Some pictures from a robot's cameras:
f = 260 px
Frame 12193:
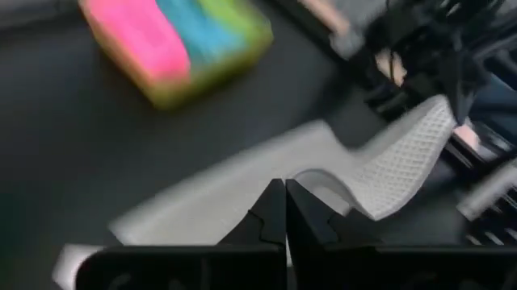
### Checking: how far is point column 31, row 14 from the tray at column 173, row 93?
24.2 cm

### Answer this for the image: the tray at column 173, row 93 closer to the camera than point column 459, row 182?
Yes

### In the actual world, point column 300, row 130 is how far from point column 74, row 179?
34.7 cm

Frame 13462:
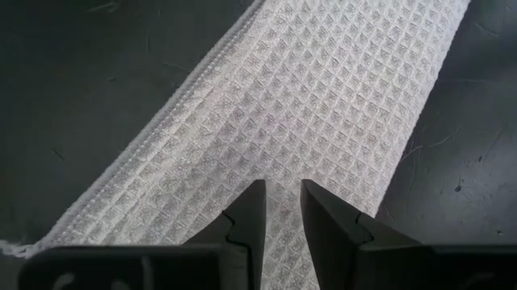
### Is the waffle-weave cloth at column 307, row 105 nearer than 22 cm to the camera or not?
Yes

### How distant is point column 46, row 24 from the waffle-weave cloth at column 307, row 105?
11.1 cm

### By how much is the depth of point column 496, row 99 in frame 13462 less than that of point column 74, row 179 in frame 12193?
14.9 cm

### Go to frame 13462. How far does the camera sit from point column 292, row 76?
11.9 cm

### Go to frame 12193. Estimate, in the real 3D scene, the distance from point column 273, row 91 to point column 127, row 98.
25.2 cm

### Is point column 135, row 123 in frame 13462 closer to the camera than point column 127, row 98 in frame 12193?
Yes

